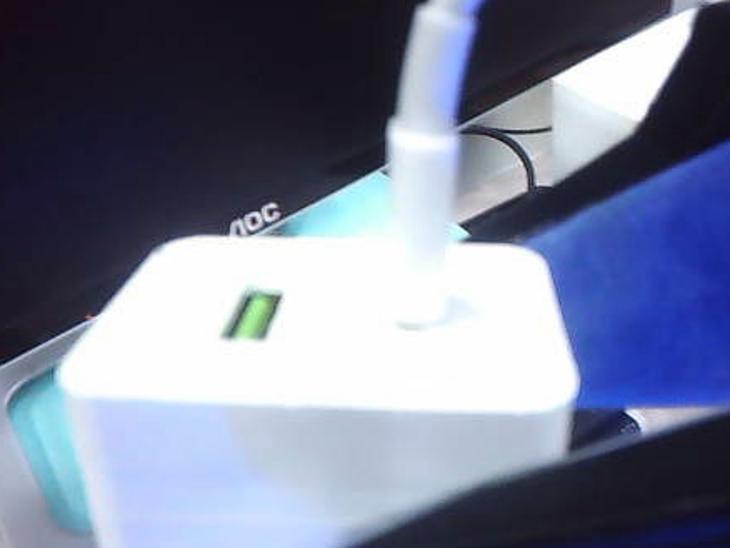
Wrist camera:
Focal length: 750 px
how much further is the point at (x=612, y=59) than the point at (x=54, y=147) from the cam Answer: 23.3 centimetres.
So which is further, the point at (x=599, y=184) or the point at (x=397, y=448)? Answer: The point at (x=599, y=184).
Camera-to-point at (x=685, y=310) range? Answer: 10.7 centimetres.
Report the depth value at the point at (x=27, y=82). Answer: 24.7 centimetres.
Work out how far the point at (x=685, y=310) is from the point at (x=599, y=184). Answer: 2.4 centimetres.
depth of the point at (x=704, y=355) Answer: 11.1 centimetres.
